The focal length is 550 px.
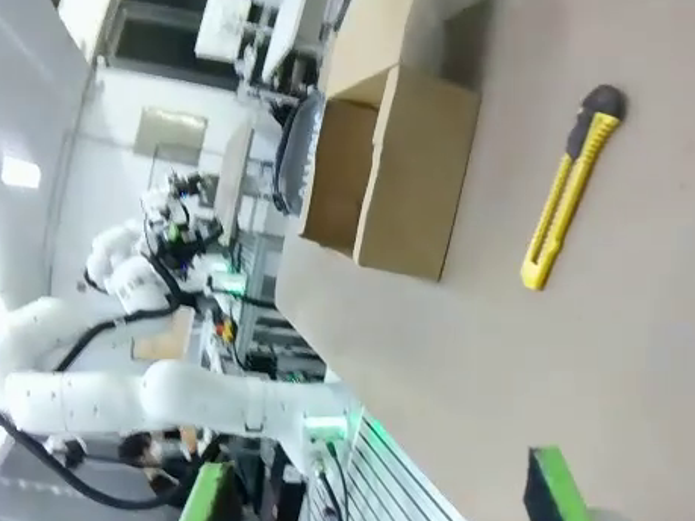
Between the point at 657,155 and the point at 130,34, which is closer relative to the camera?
the point at 657,155

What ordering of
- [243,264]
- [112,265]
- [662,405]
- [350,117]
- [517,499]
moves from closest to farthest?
[662,405], [517,499], [350,117], [112,265], [243,264]

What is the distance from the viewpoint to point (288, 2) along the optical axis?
2019 millimetres

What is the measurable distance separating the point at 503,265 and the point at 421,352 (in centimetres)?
14.0

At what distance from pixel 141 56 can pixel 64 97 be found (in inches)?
45.96

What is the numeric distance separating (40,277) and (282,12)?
4.659 meters

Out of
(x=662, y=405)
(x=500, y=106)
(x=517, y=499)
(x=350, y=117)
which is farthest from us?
(x=350, y=117)

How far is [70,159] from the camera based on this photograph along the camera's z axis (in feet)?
18.404

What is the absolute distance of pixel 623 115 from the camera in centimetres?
30.7

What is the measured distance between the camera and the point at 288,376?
2.502 metres

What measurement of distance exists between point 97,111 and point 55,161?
2.770ft

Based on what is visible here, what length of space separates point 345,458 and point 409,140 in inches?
26.97

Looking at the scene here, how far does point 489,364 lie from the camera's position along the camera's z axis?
1.322 feet

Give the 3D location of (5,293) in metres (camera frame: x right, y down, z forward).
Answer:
(-3.072, 0.228, 4.240)

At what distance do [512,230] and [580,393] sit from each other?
0.145 meters

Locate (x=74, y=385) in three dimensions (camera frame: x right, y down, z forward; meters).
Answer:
(-0.466, 0.204, 0.834)

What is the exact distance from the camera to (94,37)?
17.668ft

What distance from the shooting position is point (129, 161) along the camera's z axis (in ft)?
19.092

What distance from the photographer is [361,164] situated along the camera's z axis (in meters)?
0.704

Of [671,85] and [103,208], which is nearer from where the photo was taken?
[671,85]

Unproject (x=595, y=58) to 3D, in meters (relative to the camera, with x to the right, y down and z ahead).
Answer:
(0.172, -0.145, 0.339)

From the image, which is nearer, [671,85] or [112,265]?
[671,85]

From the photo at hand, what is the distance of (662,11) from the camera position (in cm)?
27.9
